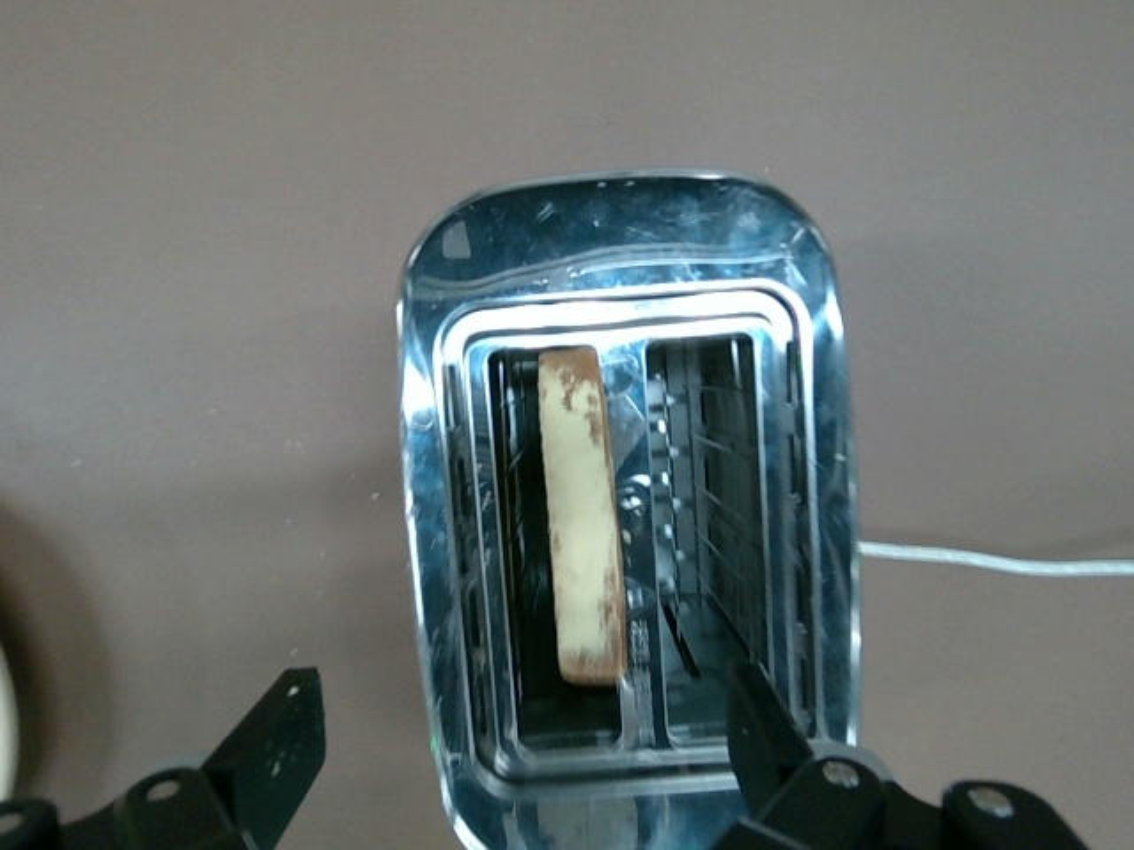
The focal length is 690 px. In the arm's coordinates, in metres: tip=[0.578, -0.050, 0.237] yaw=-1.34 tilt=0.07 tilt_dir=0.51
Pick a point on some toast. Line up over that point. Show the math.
Toast: at (583, 516)
Going straight down, the gripper lands at: (543, 582)
Error right in the image ≈ 0.014 m
Error up in the image ≈ 0.031 m
Image right, in the arm's axes = (cos(yaw), sin(yaw)) = (cos(-1.34), sin(-1.34)) = (0.229, -0.973)
Image up, in the arm's axes = (-sin(yaw), cos(yaw)) = (0.973, 0.229)
Move = error right × image right + error up × image up = 0.014 × (0.229, -0.973) + 0.031 × (0.973, 0.229) = (0.033, -0.007) m
New position = tip + move = (0.578, -0.050) + (0.033, -0.007) = (0.611, -0.057) m
Distance to move = √(0.033² + (-0.007)²) = 0.034 m
Lined up before moving (within 0.02 m)? 0.034 ≥ 0.02, so no
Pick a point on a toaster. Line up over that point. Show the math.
Toaster: at (624, 229)
Going straight down, the gripper lands at: (543, 582)
Error right in the image ≈ 0.029 m
Error up in the image ≈ 0.120 m
Image right, in the arm's axes = (cos(yaw), sin(yaw)) = (cos(-1.34), sin(-1.34)) = (0.229, -0.973)
Image up, in the arm's axes = (-sin(yaw), cos(yaw)) = (0.973, 0.229)
Move = error right × image right + error up × image up = 0.029 × (0.229, -0.973) + 0.120 × (0.973, 0.229) = (0.123, -0.001) m
New position = tip + move = (0.578, -0.050) + (0.123, -0.001) = (0.701, -0.051) m
Distance to move = √(0.123² + (-0.001)²) = 0.123 m
Lined up before moving (within 0.02 m)? 0.123 ≥ 0.02, so no
